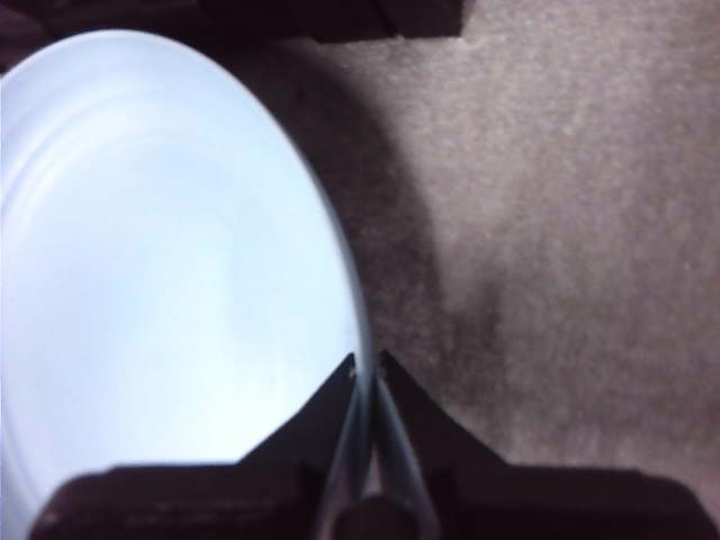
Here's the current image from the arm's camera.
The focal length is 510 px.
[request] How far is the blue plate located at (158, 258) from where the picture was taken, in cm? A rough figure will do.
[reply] 17 cm
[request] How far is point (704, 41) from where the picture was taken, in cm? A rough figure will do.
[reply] 11 cm
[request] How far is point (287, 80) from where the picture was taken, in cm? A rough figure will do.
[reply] 16 cm
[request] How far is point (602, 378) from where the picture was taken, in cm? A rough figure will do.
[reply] 12 cm
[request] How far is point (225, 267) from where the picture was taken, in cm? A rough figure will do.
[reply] 16 cm
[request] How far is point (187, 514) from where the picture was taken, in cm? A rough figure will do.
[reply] 5 cm
